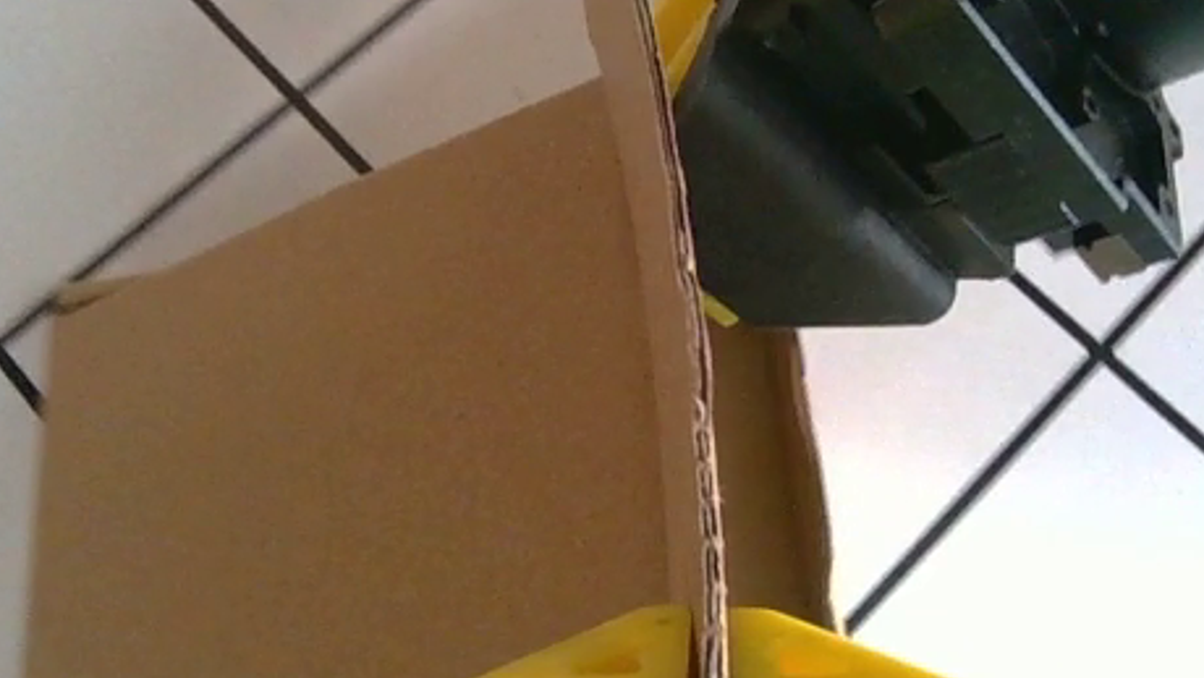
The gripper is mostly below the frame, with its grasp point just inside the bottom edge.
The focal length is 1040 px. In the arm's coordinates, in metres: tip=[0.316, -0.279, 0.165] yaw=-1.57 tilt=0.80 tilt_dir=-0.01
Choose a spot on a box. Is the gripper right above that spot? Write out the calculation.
Box: at (378, 446)
Spot straight below the gripper: (696, 648)
Gap right in the picture ≈ -0.067 m
Gap up in the picture ≈ 0.040 m
Picture right, in the arm's axes = (cos(yaw), sin(yaw)) = (cos(-1.57), sin(-1.57)) = (0.001, -1.000)
Picture up, in the arm's axes = (-sin(yaw), cos(yaw)) = (1.000, 0.001)
Move = gap right * picture right + gap up * picture up = -0.067 * (0.001, -1.000) + 0.040 * (1.000, 0.001) = (0.040, 0.067) m
Goal = tip + move = (0.316, -0.279) + (0.040, 0.067) = (0.356, -0.212) m
Distance to move = sqrt(0.040^2 + 0.067^2) = 0.078 m
Lined up (within 0.02 m)? 0.078 >= 0.02, so no
